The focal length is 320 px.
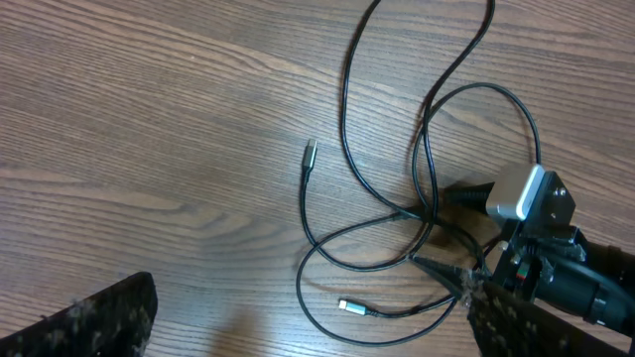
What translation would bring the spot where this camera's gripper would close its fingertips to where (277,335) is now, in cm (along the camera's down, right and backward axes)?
(13.0, -4.2, -24.0)

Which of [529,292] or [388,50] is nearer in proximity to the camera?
[529,292]

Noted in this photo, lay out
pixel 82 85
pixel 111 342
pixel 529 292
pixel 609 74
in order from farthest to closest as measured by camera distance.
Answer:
1. pixel 609 74
2. pixel 82 85
3. pixel 529 292
4. pixel 111 342

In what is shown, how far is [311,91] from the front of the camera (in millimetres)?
320

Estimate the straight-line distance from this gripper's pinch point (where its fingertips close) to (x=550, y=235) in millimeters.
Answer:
191

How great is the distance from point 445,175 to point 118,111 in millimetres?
332

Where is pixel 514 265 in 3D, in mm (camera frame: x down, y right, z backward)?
(65, 147, -240)

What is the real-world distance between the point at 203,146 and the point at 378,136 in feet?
0.571

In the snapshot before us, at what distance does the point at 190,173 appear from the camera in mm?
313

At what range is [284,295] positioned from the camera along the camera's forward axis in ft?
1.092

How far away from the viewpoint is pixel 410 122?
33.4 centimetres

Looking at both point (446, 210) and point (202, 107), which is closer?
point (202, 107)

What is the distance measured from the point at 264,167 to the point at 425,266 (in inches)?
7.11

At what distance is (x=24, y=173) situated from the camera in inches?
11.68

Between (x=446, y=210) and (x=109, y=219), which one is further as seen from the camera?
(x=446, y=210)

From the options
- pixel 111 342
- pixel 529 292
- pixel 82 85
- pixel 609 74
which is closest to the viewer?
pixel 111 342

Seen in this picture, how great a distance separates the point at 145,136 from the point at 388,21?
0.264m

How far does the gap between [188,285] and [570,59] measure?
0.471m

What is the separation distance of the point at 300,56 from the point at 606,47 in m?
0.339

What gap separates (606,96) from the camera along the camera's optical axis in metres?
0.357

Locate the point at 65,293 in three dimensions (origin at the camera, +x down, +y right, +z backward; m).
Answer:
(0.111, -0.245, -0.309)

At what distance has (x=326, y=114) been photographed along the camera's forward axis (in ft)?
1.062

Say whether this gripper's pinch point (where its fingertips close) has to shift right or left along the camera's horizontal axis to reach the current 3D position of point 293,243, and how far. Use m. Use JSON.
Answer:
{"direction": "left", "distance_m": 0.025}

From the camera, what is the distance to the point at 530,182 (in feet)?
0.672

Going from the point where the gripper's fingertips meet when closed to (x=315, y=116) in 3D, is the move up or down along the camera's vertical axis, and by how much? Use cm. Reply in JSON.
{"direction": "up", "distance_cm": 9.6}

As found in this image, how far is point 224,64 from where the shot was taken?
0.309 metres

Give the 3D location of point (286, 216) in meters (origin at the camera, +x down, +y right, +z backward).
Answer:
(0.038, -0.033, -0.327)
